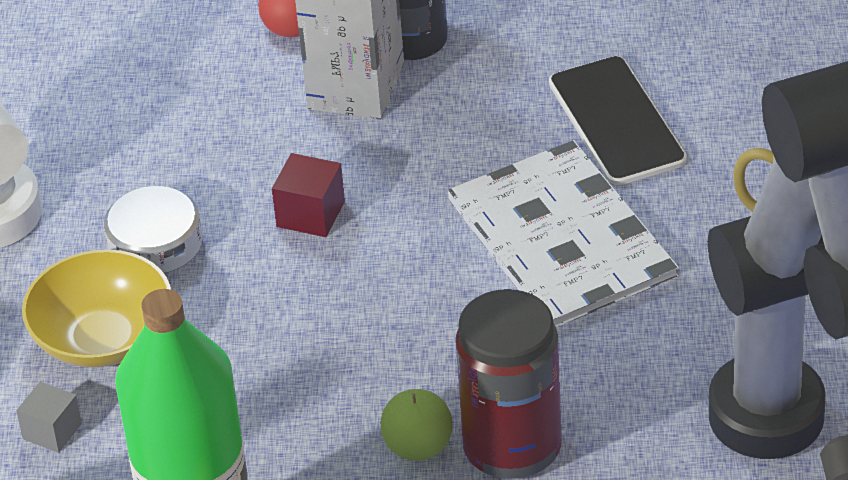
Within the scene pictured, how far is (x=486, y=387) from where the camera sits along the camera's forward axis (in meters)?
2.428

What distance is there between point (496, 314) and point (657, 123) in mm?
422

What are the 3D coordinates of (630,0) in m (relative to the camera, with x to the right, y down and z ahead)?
(0.198, -0.229, 2.927)

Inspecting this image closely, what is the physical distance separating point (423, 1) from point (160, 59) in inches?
10.43

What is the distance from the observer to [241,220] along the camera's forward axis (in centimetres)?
274.2

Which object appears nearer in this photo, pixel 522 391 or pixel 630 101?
pixel 522 391

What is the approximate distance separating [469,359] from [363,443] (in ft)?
0.543

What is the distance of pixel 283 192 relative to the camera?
2.698 meters

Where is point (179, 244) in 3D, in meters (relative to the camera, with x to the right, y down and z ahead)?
(-0.214, 0.004, 2.680)

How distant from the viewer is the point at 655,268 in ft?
8.706

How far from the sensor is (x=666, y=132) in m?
2.781

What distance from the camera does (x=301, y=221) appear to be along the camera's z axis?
271.6 cm

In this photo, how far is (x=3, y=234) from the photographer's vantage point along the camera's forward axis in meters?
2.719

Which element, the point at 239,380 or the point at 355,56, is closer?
the point at 239,380

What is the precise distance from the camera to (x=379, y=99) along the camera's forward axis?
2808 mm

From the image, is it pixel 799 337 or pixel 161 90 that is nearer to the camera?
pixel 799 337

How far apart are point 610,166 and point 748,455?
0.361 metres
